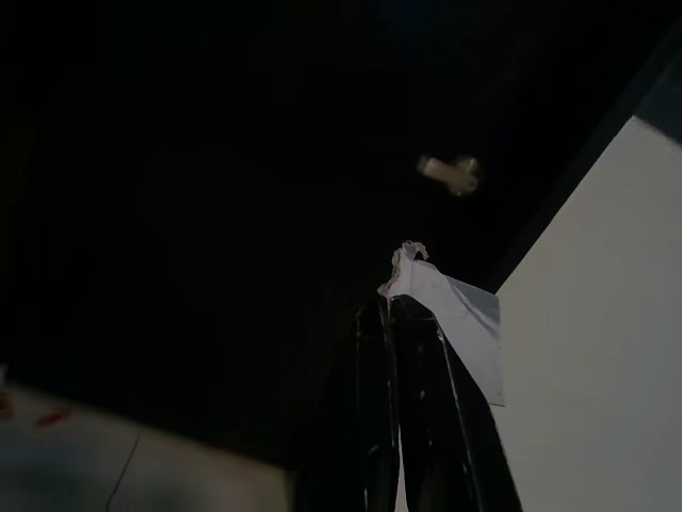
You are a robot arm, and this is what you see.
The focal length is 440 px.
- closer: the white scrap at (453, 319) or the surface at (283, 354): The white scrap at (453, 319).
- sensor-to-surface at (530, 237) distance: 0.658 meters.
- the surface at (441, 277) distance to camera: 0.139 meters.
- depth order the surface at (478, 188) vs the surface at (57, 420) - farther: The surface at (57, 420).
- point-to-point distance the white scrap at (453, 319)–the surface at (57, 420): 0.997 meters.
- the surface at (12, 387) depth: 0.864 meters.
- measured depth of the surface at (64, 415): 0.871 meters.
- real distance the surface at (530, 237) to the surface at (441, 277): 0.580 meters.
